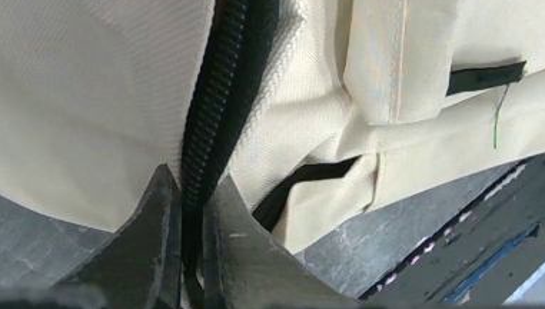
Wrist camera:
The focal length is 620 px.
pixel (170, 120) depth estimate = 11 cm
camera-to-pixel (411, 62) distance = 25 cm
est. distance pixel (411, 62) to pixel (163, 199) = 16 cm
pixel (163, 199) distance from lens = 12 cm
sensor-to-pixel (218, 199) distance = 12 cm
depth excess of pixel (375, 0) over pixel (239, 271) = 15 cm
